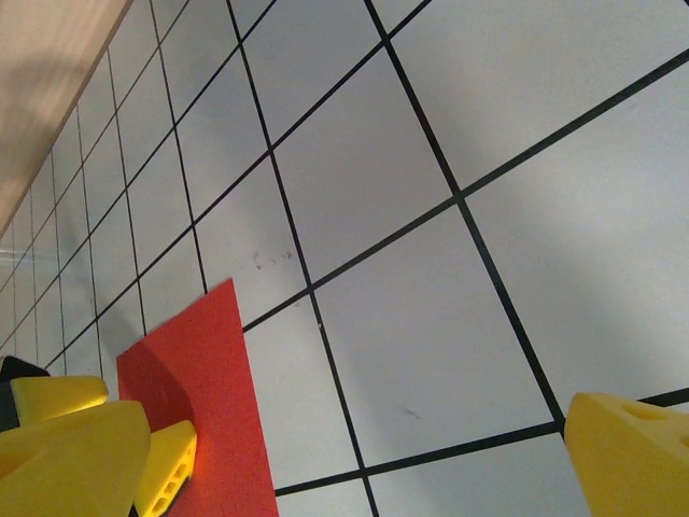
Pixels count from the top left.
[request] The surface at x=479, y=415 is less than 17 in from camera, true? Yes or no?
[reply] Yes.
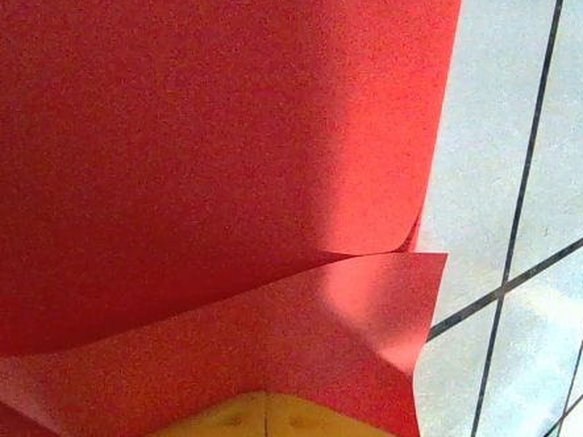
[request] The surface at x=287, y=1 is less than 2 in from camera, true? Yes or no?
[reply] No.
